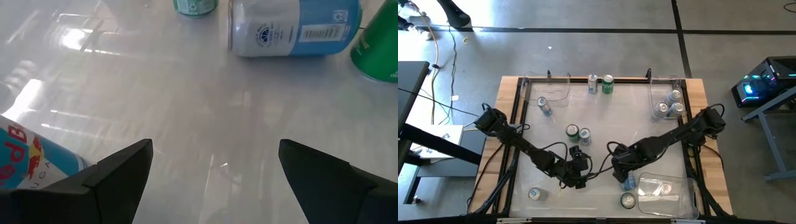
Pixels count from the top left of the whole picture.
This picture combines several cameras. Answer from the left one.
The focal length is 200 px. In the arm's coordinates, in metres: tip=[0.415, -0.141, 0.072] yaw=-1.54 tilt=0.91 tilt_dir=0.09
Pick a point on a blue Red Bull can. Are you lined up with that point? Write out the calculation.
Blue Red Bull can: pixel (31, 158)
Going straight down, the gripper lands at: (219, 182)
Offset right in the image ≈ -0.118 m
Offset up in the image ≈ 0.001 m
Image right, in the arm's axes = (cos(yaw), sin(yaw)) = (cos(-1.54), sin(-1.54)) = (0.031, -1.000)
Image up, in the arm's axes = (-sin(yaw), cos(yaw)) = (1.000, 0.031)
Move = offset right × image right + offset up × image up = -0.118 × (0.031, -1.000) + 0.001 × (1.000, 0.031) = (-0.003, 0.118) m
Target = tip + move = (0.415, -0.141) + (-0.003, 0.118) = (0.412, -0.023) m
Length of the move = √((-0.003)² + 0.118²) = 0.118 m
Lined up (within 0.02 m)? 0.118 ≥ 0.02, so no
